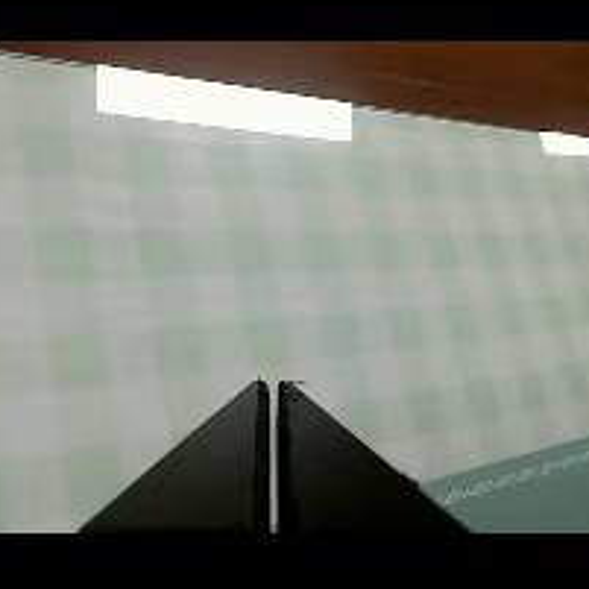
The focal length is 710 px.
| depth of the surface at (271,238) (inches) | 23.3 |
| more distant: the surface at (60,250) or the surface at (399,335) | surface at (399,335) |
| line length the surface at (399,335) to the surface at (271,238) (inches) | 5.9 |
| depth at the surface at (449,150) (inches) | 30.2 |
| camera-to-surface at (373,183) distance (inches) | 26.9 |
| depth of the surface at (417,221) (inches) | 27.6 |
| camera depth of the surface at (250,118) (inches) | 24.5 |
| point-to-point distance the surface at (417,221)–the surface at (250,118) (inches) | 7.8 |
